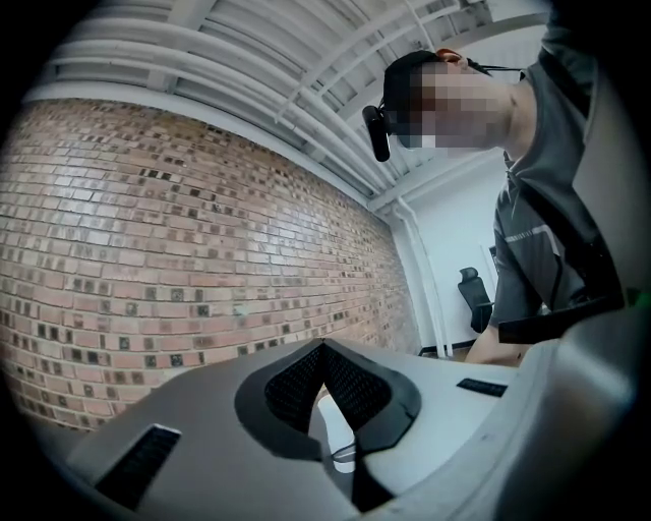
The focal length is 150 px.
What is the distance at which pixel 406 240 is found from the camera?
250.9 cm

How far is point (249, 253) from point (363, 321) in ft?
3.264

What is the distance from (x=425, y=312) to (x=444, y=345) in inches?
23.72

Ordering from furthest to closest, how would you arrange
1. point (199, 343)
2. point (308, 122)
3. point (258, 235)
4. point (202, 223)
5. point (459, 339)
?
point (459, 339)
point (308, 122)
point (258, 235)
point (202, 223)
point (199, 343)

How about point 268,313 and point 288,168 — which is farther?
point 288,168

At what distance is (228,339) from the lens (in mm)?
523

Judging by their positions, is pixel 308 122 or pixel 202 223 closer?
pixel 202 223

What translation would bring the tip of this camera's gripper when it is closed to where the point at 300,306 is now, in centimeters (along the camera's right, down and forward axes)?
(-15.7, 23.1, 73.4)

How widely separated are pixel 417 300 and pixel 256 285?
2.499 m

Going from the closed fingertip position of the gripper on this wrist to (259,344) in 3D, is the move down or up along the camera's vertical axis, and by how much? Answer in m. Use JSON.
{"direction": "down", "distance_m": 0.340}

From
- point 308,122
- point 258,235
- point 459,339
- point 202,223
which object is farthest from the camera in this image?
point 459,339

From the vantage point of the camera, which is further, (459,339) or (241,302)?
(459,339)

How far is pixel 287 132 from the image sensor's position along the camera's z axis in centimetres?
126.1

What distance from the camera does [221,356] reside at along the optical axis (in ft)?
1.553

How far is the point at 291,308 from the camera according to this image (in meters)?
0.799

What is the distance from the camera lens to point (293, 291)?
853mm

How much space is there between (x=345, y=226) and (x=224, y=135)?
54.65 inches

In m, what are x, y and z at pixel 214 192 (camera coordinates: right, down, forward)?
(-0.634, -0.363, 0.716)

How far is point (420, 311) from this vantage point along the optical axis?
223.2 cm

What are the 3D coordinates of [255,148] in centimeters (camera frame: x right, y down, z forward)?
(-60.7, -93.6, 108.6)

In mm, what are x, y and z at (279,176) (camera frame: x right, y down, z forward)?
(-394, -671, 1163)

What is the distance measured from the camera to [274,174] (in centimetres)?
112.6

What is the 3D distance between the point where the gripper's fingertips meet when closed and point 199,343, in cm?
65.4

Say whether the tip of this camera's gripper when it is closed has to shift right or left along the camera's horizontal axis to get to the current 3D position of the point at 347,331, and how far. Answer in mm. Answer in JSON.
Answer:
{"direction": "right", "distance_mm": 138}

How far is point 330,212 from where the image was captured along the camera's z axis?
150.3cm

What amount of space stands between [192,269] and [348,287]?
1.042 meters

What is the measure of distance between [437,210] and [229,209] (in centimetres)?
275.2
